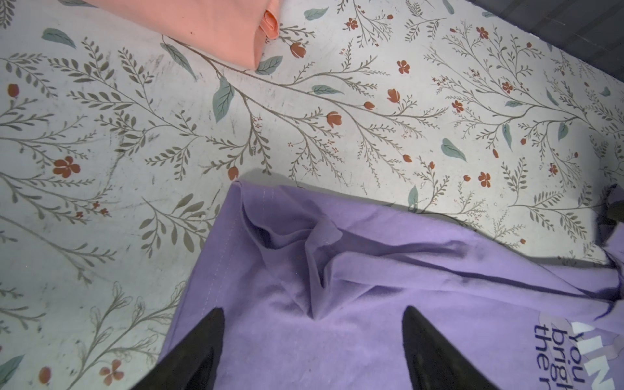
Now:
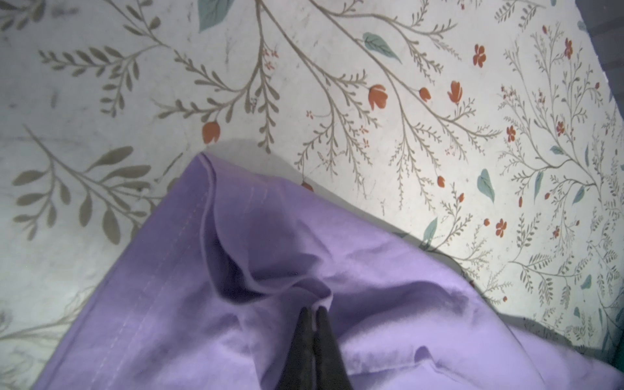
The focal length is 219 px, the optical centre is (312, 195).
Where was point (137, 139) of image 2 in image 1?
[194, 188]
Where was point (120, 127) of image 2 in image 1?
[185, 185]
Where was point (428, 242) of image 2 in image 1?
[415, 206]
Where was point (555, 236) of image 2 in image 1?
[553, 172]
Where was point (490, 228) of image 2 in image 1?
[473, 182]
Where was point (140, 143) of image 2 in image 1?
[196, 190]
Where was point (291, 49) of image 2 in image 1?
[269, 112]
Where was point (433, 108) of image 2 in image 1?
[379, 112]
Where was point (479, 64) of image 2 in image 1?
[406, 72]
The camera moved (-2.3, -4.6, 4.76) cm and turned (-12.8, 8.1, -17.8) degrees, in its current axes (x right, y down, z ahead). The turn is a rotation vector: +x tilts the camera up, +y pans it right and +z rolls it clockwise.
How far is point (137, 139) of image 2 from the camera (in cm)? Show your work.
In image 1: (194, 188)
Lens distortion: small
Corrected for the turn = (194, 188) rotated by (12.8, -8.1, 17.8) degrees = (160, 88)
Shift in y = 88 - 139 = -51 px
Pixels from centre = 88 - 195 = -107 px
Depth = (focal length · move down - pixels from centre · move ahead) / shift = (219 · (-4.6) - (-107) · 4.76) / (-51) = (-1007.4 - (-509.32)) / (-51) = -498.08 / (-51) = 9.8 cm
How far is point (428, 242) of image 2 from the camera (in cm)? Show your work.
In image 1: (415, 206)
Lens distortion: small
Corrected for the turn = (415, 206) rotated by (12.8, -8.1, 17.8) degrees = (379, 183)
Shift in y = 183 - 242 = -59 px
Pixels from centre = 183 - 195 = -12 px
Depth = (focal length · move down - pixels from centre · move ahead) / shift = (219 · (-4.6) - (-12) · 4.76) / (-59) = (-1007.4 - (-57.12)) / (-59) = -950.28 / (-59) = 16.1 cm
